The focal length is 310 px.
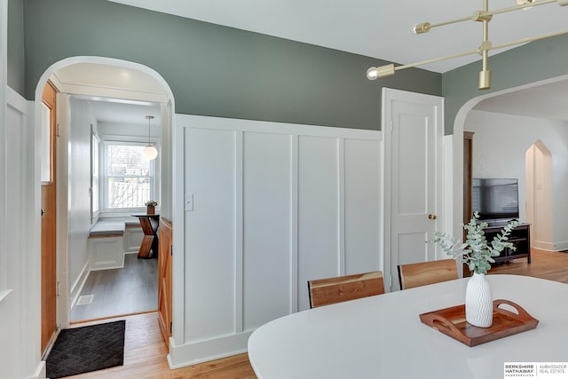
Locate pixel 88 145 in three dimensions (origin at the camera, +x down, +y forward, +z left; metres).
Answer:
(-0.66, 4.60, 2.91)

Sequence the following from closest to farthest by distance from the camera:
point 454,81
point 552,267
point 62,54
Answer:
1. point 62,54
2. point 454,81
3. point 552,267

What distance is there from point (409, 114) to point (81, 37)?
2.83m

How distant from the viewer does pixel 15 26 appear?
171cm

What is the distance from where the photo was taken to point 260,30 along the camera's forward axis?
2406 millimetres

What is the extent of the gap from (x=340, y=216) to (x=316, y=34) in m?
1.53

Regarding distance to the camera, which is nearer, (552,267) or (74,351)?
(74,351)

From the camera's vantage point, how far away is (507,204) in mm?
5211

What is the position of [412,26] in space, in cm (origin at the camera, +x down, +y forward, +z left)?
(-122, 232, -96)

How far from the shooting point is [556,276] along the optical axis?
14.6ft

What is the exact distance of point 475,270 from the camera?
1.23m

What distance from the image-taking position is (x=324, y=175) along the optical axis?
2705mm

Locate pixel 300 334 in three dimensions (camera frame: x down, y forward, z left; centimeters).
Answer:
(54, 115, -6)

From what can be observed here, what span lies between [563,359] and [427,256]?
2.33 metres

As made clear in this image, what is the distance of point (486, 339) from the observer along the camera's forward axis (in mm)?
1110

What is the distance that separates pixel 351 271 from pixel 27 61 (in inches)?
111

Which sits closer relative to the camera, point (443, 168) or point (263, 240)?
point (263, 240)

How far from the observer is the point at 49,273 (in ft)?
8.19

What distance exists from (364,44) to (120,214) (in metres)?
5.66

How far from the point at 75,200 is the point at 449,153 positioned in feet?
13.6

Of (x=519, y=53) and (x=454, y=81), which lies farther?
(x=454, y=81)

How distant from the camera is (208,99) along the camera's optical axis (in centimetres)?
229

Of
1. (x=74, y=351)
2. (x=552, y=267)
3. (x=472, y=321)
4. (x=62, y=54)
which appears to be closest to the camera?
(x=472, y=321)
